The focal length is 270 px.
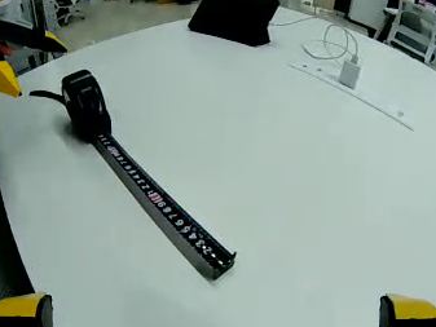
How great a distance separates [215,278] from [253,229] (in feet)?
0.215

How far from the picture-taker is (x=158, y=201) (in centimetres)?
26.8

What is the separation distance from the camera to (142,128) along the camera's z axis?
36.9 centimetres

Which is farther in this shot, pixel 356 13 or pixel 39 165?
pixel 356 13

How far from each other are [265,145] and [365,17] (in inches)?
228.61

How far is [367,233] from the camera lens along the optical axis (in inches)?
10.17

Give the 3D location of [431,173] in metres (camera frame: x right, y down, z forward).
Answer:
(0.330, 0.013, 0.331)

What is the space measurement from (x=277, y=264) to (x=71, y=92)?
0.312 m

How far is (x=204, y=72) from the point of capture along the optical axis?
0.504 m

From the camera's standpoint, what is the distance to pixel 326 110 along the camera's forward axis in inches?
16.91

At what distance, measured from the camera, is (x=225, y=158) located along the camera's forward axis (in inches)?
13.08

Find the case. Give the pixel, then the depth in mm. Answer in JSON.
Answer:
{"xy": [83, 101], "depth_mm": 315}

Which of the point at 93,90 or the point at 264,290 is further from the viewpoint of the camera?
the point at 93,90

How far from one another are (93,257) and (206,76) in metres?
0.374

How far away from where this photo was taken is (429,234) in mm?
254

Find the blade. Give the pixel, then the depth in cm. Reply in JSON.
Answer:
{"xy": [160, 201], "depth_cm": 26.8}

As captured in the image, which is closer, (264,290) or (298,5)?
(264,290)

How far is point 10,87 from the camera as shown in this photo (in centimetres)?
21.7

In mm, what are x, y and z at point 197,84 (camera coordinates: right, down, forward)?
(-36, -139, 468)
